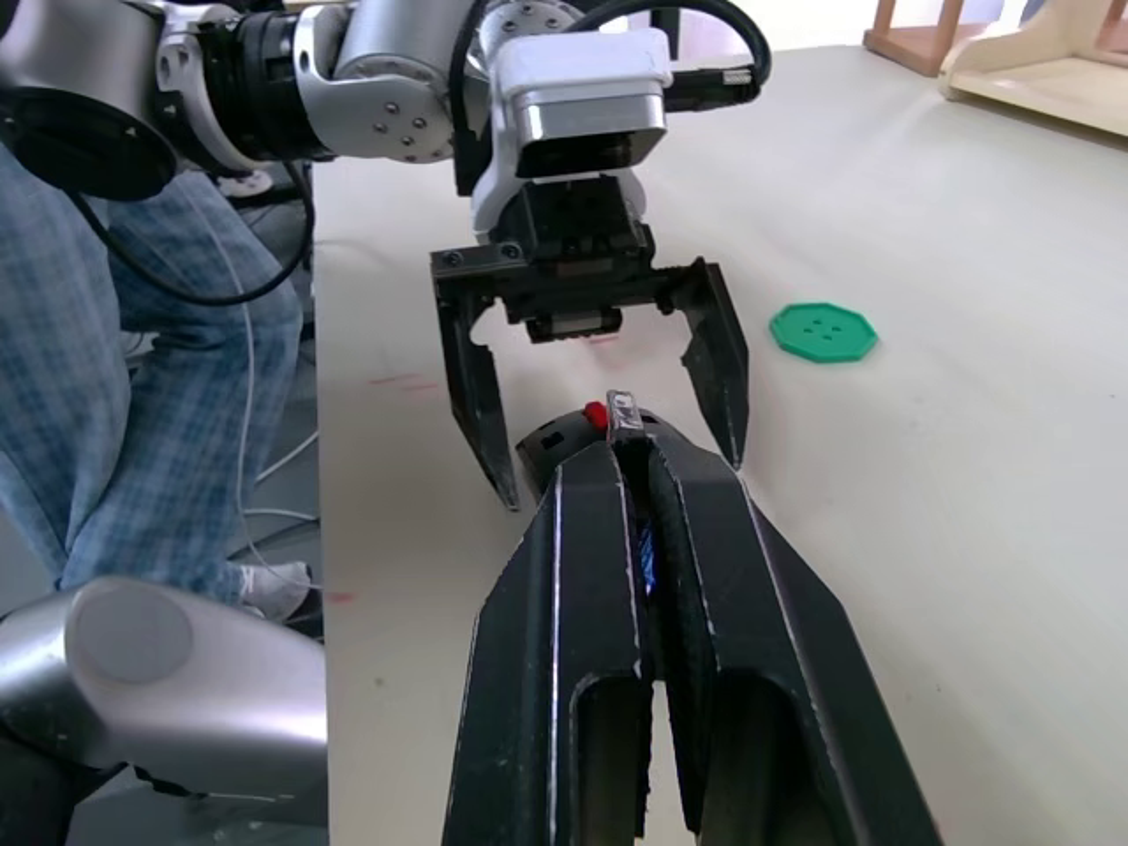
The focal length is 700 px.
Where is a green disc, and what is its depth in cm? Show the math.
Location: (823, 333)
Opposite edges: (772, 333), (875, 333)
Size in pixels = 875 - 772 = 103 px
Physical size: about 4.9 cm
Distance from the camera = focal length * physical size / size in pixels = 700 * 4.9 / 103 = 33.3 cm
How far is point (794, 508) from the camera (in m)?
0.25
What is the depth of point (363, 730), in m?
0.20
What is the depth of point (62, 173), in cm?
28.9
